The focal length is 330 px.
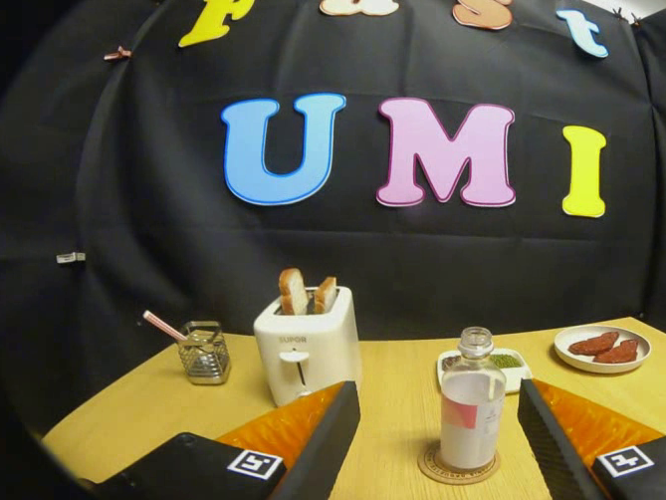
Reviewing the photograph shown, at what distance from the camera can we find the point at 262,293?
75.9cm

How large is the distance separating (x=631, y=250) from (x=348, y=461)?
1031mm

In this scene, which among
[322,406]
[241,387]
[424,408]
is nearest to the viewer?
[322,406]

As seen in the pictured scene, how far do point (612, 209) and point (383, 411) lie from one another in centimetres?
89.2

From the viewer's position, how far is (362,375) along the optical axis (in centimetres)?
51.2

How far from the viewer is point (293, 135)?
0.715 meters

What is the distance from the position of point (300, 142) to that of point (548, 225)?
0.663m

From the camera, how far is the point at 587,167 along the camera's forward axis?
67.5 cm

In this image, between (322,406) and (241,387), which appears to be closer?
(322,406)

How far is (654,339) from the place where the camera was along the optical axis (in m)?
0.426

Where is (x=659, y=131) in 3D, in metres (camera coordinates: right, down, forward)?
(1.069, -0.506, 0.626)

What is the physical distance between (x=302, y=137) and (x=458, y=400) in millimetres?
675

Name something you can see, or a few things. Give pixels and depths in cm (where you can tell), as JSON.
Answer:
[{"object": "small white dish", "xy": [508, 363]}, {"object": "glass cup", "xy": [204, 353]}, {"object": "round cork coaster", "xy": [458, 466], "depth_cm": 24.4}, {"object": "clear glass bottle", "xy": [471, 408]}, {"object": "white toaster", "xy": [307, 357], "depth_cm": 37.1}]

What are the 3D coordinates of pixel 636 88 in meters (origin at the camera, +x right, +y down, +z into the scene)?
(0.980, -0.695, 0.627)

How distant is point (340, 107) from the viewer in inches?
27.56

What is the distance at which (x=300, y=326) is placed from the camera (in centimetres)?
38.2

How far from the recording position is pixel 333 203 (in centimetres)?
72.5
